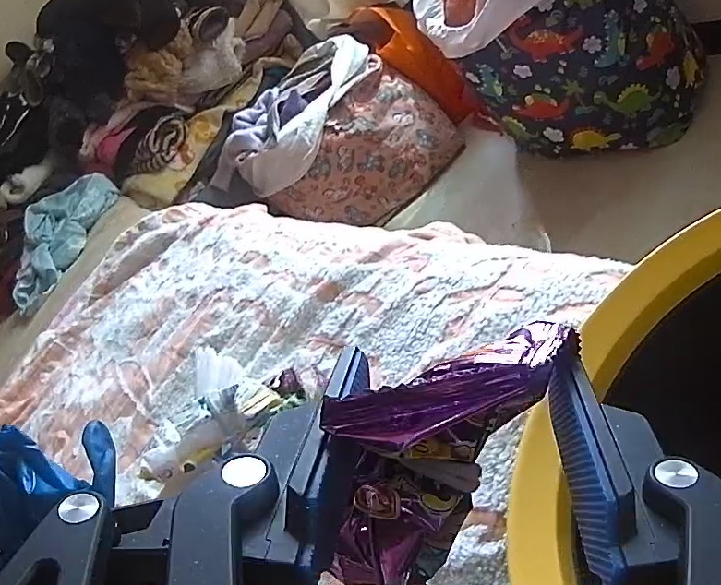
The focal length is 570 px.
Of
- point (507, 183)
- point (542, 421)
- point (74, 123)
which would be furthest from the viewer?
point (74, 123)

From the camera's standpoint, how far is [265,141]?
56.90 inches

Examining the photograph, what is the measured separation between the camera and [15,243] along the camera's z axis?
144.5 cm

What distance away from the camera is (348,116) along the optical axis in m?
1.402

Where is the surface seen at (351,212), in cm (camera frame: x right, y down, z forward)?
(-2.6, -21.0, 149.6)

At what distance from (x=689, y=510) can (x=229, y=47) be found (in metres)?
1.811

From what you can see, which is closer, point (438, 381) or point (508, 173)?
point (438, 381)

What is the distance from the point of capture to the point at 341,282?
1.364 ft

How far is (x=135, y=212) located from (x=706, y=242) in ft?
4.395

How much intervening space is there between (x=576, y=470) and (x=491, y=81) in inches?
46.62

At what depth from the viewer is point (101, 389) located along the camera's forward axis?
1.837 ft

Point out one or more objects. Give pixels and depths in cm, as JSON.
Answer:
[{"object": "purple foil wrapper", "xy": [437, 413], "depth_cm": 9.7}]

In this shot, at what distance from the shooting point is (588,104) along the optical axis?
3.386 feet

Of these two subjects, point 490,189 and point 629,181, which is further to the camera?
point 490,189

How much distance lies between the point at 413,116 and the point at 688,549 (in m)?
1.507

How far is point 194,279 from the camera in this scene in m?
0.586

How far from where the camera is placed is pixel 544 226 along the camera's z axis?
3.732 ft

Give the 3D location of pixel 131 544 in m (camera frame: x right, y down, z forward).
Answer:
(-0.035, 0.038, 0.074)
